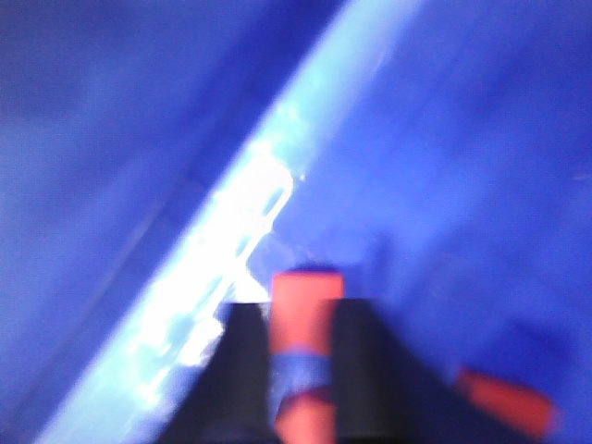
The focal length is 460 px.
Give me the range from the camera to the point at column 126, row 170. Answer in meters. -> 0.203
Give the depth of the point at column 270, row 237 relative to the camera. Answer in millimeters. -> 285
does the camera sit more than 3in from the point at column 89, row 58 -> Yes
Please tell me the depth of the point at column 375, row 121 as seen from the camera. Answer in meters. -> 0.296
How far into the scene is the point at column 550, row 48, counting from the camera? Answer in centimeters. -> 30.0
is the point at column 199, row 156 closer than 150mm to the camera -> No
